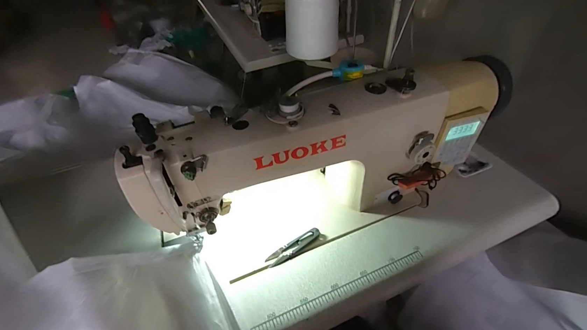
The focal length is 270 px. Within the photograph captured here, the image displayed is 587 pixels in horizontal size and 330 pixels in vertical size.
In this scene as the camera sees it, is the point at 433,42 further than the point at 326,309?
Yes

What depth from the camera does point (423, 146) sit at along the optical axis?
1.332 feet

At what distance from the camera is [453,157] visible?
18.86 inches

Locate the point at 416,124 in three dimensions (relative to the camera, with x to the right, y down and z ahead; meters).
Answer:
(0.184, -0.061, 0.405)

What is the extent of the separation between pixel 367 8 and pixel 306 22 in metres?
0.530

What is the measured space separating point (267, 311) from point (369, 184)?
0.254 metres

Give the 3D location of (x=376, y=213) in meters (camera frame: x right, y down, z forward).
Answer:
(0.155, 0.090, 0.503)

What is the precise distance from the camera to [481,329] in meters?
0.536

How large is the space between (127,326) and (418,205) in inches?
19.59

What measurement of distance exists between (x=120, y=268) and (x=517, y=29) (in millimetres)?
1079

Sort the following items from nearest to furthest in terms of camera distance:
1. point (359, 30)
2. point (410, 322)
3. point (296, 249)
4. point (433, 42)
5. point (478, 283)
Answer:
point (296, 249) → point (478, 283) → point (410, 322) → point (433, 42) → point (359, 30)

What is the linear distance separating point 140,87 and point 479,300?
4.300ft

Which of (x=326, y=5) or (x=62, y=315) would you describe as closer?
(x=62, y=315)

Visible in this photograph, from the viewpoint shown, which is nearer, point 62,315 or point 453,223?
point 62,315

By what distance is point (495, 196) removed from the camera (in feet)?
1.636

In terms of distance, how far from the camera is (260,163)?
341 millimetres

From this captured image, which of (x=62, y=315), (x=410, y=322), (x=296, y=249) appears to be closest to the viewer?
(x=62, y=315)

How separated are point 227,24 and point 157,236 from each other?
134.4cm

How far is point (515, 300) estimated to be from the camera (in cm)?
53.1

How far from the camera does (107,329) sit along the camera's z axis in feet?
1.090

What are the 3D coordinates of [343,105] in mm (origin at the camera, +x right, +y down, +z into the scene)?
(67, -80, 364)

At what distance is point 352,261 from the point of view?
0.435 m

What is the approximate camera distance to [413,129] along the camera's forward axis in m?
0.410
